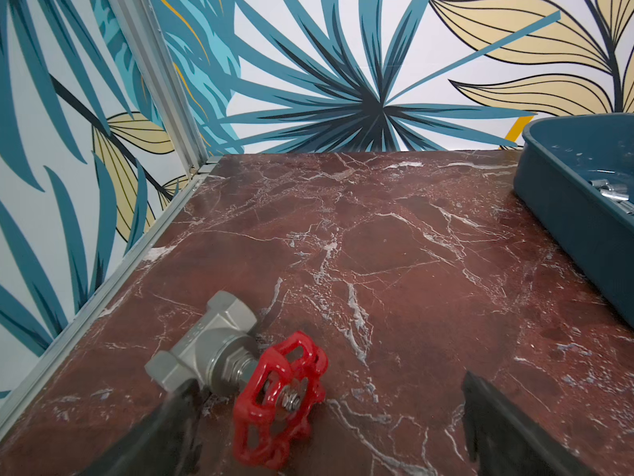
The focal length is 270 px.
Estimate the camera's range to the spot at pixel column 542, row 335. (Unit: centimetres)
18.4 cm
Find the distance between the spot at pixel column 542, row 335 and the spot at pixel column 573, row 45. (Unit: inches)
14.1 in
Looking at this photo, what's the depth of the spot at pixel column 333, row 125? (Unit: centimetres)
41.8 cm
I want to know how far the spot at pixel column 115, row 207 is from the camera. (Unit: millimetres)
353 mm
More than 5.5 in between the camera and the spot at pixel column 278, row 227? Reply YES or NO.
YES
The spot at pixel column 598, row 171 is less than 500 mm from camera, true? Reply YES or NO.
YES
